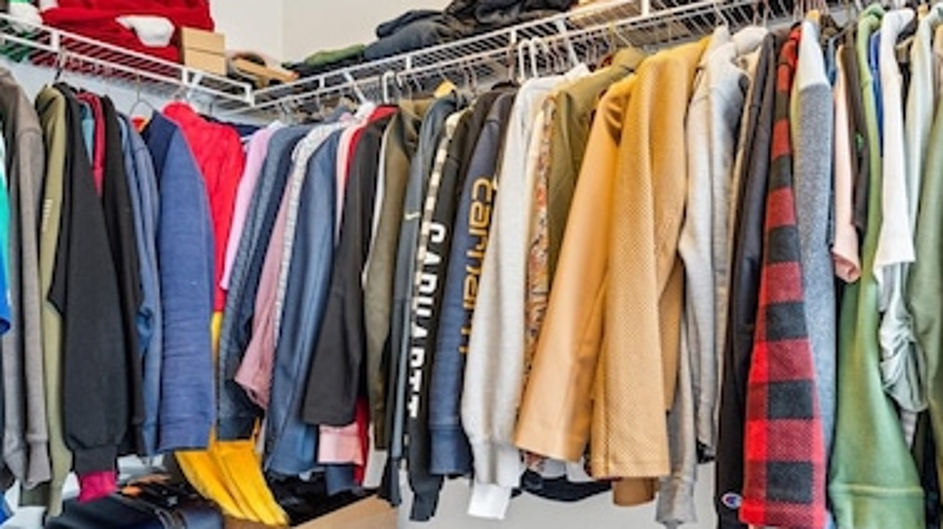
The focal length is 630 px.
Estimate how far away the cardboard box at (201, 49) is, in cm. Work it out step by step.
Endpoints: (180, 51), (227, 51)
Real size ≈ 13.0 cm
Apparent size = 227 - 180 = 47 px
Depth = focal length · real size / apparent size = 630 · 13.0 / 47 = 174.3 cm
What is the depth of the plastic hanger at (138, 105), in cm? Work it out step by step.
Endpoints: (144, 80), (137, 131)
Real size ≈ 15.3 cm
Apparent size = √((144 - 137)² + (131 - 80)²) = 51 px
Depth = focal length · real size / apparent size = 630 · 15.3 / 51 = 189.0 cm
